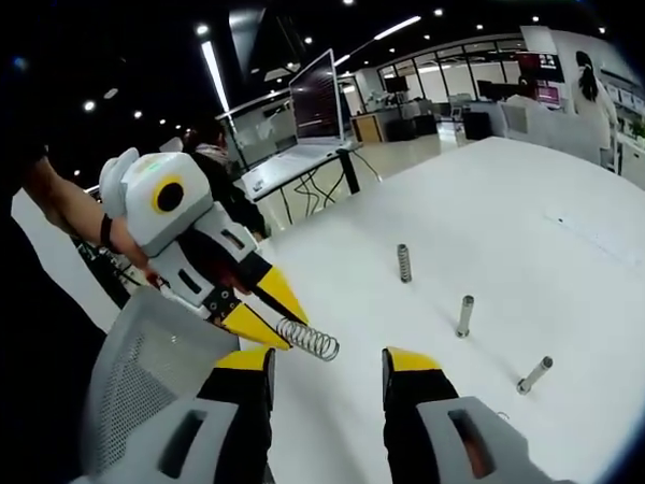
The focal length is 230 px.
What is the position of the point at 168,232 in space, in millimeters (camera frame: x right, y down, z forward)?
(-120, -8, 148)

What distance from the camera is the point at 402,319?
0.252 meters

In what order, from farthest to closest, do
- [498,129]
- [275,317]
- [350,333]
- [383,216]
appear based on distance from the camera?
[498,129], [383,216], [275,317], [350,333]

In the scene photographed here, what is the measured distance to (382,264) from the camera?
0.351 m

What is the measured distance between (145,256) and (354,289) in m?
0.272

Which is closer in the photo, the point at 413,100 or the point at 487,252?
the point at 487,252

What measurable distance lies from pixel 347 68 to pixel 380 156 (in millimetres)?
3296

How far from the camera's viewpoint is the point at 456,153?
26.86 inches

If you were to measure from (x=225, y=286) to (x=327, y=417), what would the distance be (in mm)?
164

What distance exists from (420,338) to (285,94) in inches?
250.28

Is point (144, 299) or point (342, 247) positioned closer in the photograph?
point (144, 299)

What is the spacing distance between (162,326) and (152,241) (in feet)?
0.567

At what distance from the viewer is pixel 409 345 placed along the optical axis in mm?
220

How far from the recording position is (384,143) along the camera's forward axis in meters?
4.530

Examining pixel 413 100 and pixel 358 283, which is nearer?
pixel 358 283

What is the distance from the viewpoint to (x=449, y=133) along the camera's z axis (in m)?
4.025

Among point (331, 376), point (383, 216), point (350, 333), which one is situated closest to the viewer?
point (331, 376)

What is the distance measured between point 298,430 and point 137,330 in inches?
8.77

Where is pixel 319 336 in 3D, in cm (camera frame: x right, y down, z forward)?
(-0.2, 5.9, 13.4)

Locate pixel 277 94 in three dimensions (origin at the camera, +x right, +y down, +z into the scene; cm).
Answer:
(-116.3, -387.7, 497.5)

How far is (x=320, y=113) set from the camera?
1.727 feet

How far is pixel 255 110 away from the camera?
5025 mm

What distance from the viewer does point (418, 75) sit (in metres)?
4.118
